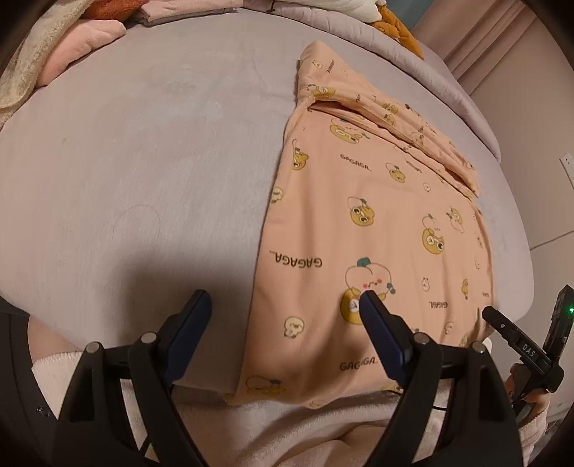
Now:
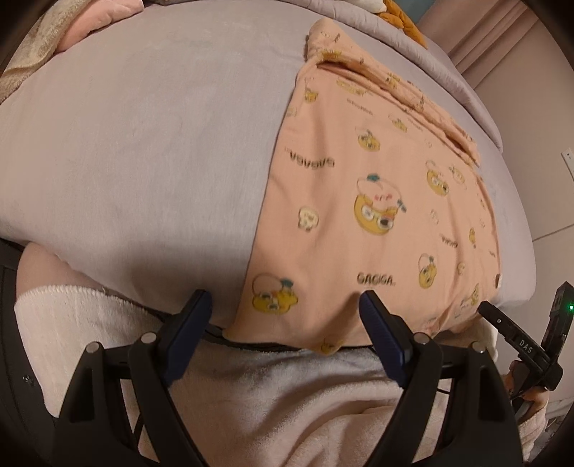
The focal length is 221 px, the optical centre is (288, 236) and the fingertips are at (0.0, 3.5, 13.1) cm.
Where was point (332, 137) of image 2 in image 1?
[322, 219]
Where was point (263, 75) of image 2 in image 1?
[247, 133]
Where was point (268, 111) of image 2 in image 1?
[252, 192]
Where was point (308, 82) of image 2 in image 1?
[297, 140]
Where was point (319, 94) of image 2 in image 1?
[309, 155]
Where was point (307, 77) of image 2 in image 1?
[297, 133]
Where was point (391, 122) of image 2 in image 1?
[388, 173]
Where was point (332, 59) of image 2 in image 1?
[324, 99]
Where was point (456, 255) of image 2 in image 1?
[445, 315]
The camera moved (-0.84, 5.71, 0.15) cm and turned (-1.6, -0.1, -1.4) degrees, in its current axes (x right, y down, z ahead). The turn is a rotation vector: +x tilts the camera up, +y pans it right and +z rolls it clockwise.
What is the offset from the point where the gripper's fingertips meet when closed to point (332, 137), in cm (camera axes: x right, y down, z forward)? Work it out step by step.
Same point in image 1: (322, 219)
Lens distortion: too large to triangulate
Depth by eye ≈ 14.6 cm
Right of the camera ≈ 3.2 cm
Down from the camera ≈ -7.1 cm
From the fingertips = (right, down, depth) − fingertips = (3.2, -7.1, 14.6) − (0.0, 3.5, 13.1) = (3.2, -10.6, 1.5) cm
Between the fingers? no
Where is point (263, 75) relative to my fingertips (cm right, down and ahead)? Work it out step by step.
Same point in image 1: (247, 133)
Lens distortion: too large to triangulate
Depth by eye ≈ 16.1 cm
Right of the camera ≈ -2.2 cm
Down from the camera ≈ -14.6 cm
From the fingertips = (right, down, depth) − fingertips = (-2.2, -14.6, 16.1) − (0.0, 3.5, 13.1) = (-2.2, -18.1, 3.0) cm
Between the fingers? no
